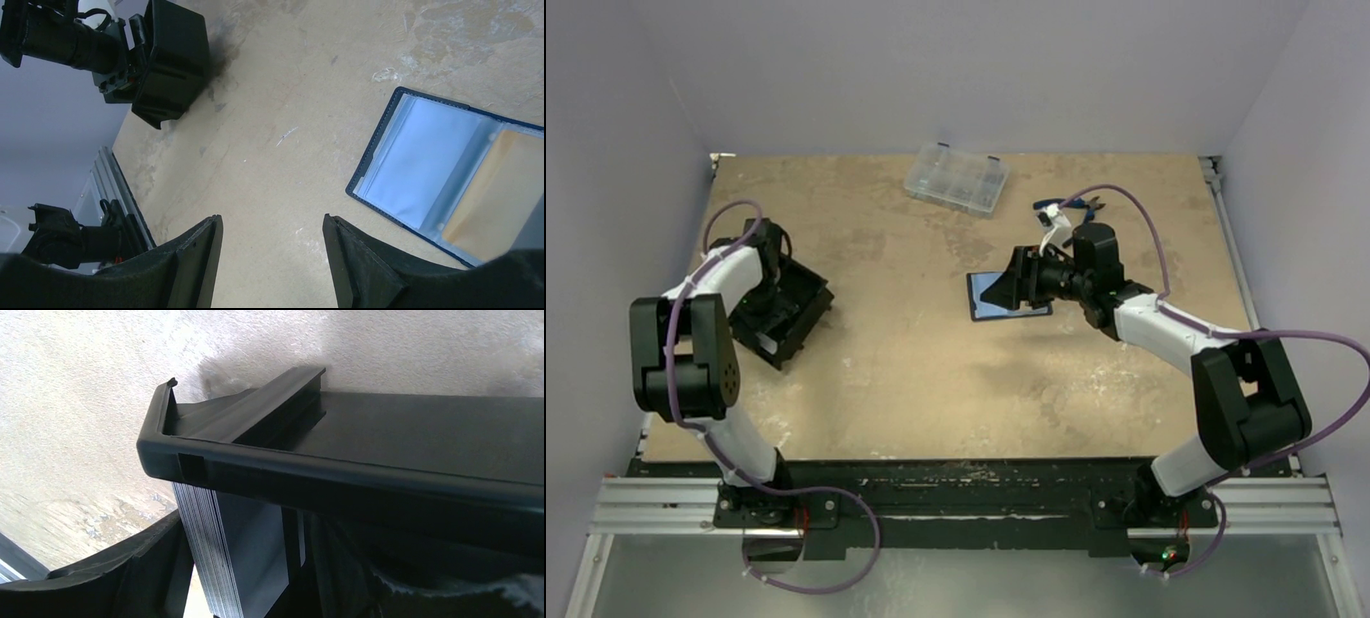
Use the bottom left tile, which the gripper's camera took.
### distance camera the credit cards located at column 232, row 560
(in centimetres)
11.6 cm

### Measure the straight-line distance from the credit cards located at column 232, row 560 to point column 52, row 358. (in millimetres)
138 mm

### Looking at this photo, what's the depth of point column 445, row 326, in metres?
0.115 m

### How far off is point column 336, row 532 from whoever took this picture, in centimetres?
10.5 cm

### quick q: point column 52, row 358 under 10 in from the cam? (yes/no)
yes

